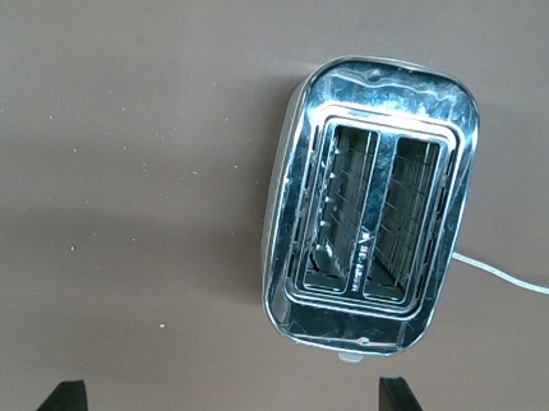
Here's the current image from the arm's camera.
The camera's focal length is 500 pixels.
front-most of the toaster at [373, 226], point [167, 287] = toaster at [373, 226]
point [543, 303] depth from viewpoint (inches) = 24.2
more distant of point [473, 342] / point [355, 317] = point [473, 342]
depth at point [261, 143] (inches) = 22.5
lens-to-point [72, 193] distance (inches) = 22.7
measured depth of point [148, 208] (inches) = 22.9
